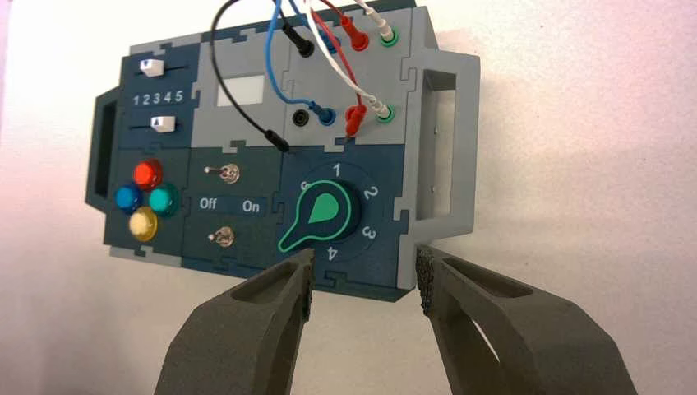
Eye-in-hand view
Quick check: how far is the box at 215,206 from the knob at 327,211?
11.8cm

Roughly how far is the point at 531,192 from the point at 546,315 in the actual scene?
23.3cm

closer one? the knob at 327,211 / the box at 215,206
The knob

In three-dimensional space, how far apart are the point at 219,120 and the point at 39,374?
52.2cm

